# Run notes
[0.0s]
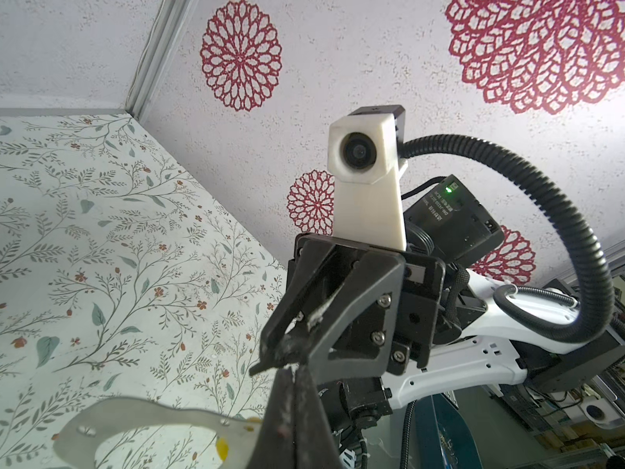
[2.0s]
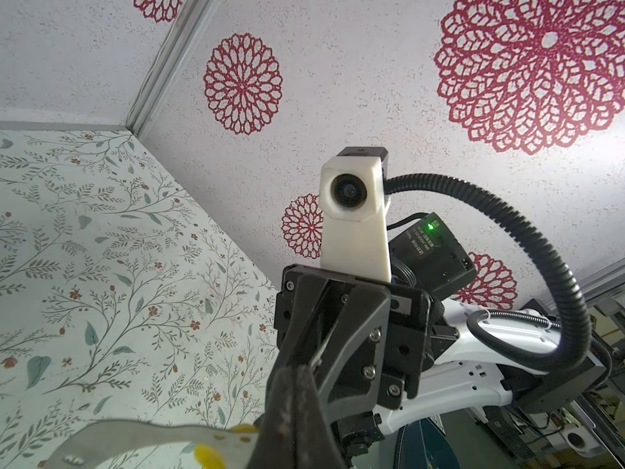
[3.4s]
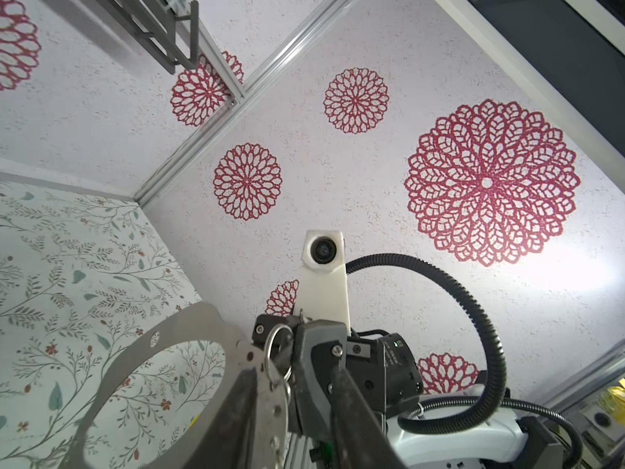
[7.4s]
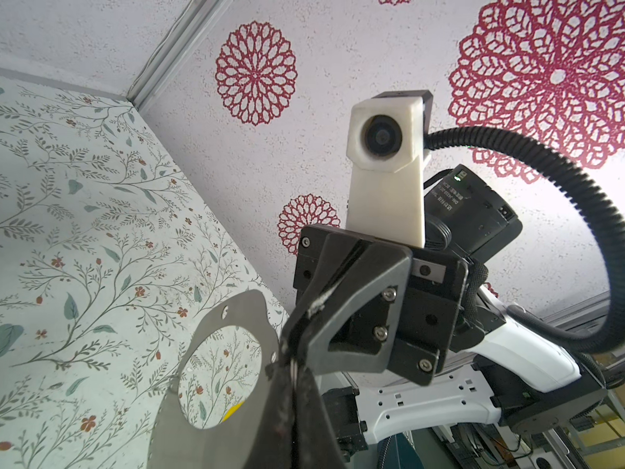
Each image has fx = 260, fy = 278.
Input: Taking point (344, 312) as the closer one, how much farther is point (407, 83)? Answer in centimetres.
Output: 46.6
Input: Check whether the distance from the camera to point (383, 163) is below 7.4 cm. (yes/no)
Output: no
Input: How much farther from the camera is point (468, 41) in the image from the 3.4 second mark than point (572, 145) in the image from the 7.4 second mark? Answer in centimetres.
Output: 11.6
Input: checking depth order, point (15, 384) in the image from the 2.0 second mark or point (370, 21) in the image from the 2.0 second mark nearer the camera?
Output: point (15, 384) in the image from the 2.0 second mark
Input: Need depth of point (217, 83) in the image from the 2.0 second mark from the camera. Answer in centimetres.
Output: 64.4
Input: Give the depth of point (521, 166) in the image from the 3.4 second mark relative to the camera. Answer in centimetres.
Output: 67.1
